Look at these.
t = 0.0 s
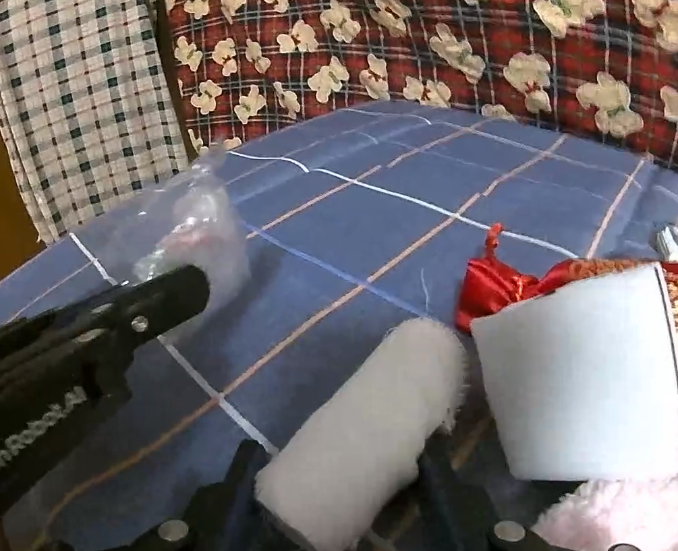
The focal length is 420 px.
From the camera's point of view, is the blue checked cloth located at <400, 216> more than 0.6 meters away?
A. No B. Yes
A
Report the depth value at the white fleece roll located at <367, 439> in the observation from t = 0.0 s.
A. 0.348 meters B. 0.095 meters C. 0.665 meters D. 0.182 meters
B
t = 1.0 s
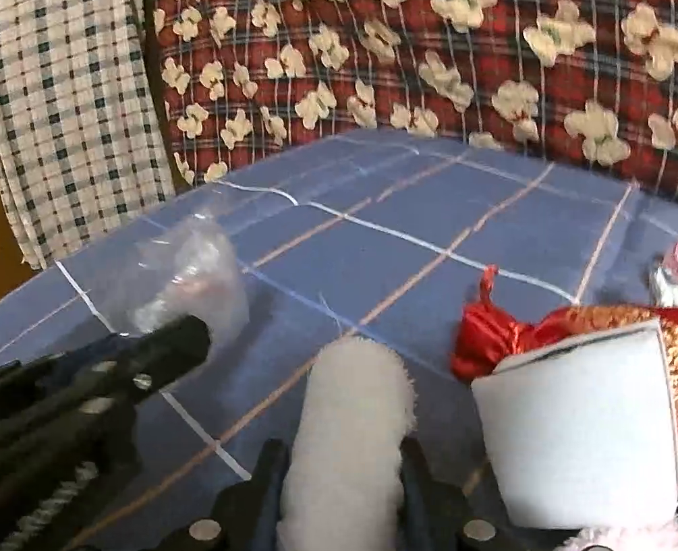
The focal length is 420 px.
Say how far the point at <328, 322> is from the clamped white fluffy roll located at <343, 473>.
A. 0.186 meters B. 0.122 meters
B
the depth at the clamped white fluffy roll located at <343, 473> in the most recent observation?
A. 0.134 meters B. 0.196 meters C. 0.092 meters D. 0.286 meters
C
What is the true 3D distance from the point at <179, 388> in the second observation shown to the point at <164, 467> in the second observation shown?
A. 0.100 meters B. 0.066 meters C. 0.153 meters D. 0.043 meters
D
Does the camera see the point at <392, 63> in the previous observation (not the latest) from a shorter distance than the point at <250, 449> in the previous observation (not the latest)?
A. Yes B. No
B
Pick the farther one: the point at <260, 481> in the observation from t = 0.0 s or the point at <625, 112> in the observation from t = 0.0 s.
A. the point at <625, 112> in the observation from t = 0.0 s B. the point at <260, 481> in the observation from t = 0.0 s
A
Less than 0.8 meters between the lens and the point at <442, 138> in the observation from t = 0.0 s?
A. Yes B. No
A
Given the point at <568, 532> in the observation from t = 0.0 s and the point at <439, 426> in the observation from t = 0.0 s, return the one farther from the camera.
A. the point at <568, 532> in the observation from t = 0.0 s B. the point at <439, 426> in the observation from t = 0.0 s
B
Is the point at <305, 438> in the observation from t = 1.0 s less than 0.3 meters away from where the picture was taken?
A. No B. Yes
B
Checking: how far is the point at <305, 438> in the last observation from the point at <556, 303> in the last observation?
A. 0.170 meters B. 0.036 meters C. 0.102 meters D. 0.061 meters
A
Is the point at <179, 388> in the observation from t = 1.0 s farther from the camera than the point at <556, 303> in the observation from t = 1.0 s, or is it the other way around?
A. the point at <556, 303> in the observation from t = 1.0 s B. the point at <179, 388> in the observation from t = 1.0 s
A
